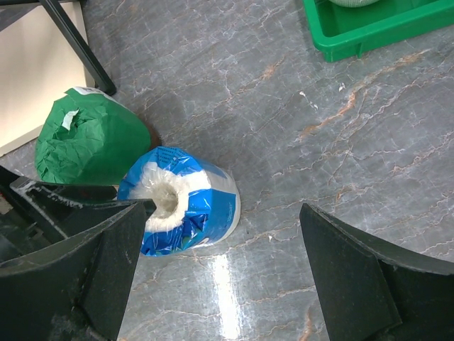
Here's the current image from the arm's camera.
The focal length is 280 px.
Operator question: is the green roll @ [92, 138] to the gripper's left in this view? (Y/N) -> Y
Check: the tray @ [393, 19] lies to the left of the end effector? (Y/N) -> N
Determine the axial distance between the fingertips and the green roll @ [92, 138]. Roughly is fine. Use a full sentence. -> Counting only the direction the gripper points, the green roll @ [92, 138] is ahead of the jaw tips by 14 centimeters.
How far forward of the tool tip is the tray @ [393, 19], along the tool axis? Roughly is fine. Use a full sentence. -> The fingertips would draw level with the tray @ [393, 19] after a forward move of 21 centimeters.
